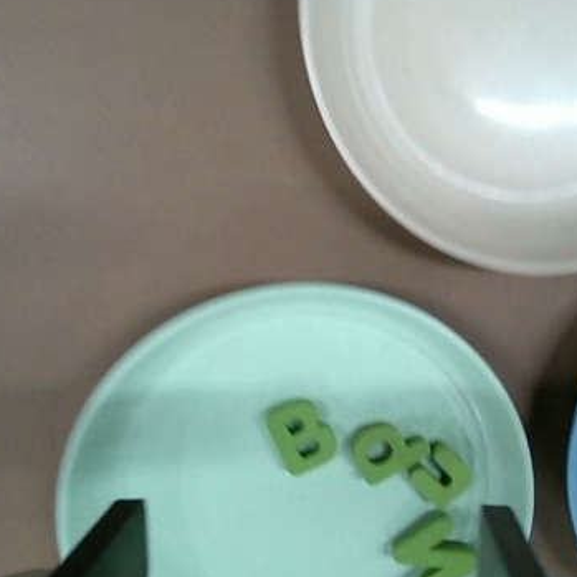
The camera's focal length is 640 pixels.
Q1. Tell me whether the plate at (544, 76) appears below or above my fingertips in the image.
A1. In the image, the plate at (544, 76) is above the fingertips.

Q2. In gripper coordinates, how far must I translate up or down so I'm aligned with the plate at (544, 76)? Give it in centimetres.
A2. Go 14.5 cm up.

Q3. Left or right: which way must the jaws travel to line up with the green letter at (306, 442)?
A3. Pretty sure it's left.

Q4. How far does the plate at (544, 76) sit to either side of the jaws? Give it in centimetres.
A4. Looks like 8.9 cm to the right.

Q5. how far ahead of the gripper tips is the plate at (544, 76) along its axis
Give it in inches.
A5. 4.4 in from the fingertips.

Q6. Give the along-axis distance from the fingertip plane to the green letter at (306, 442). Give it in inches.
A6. 4.5 in from the fingertips.

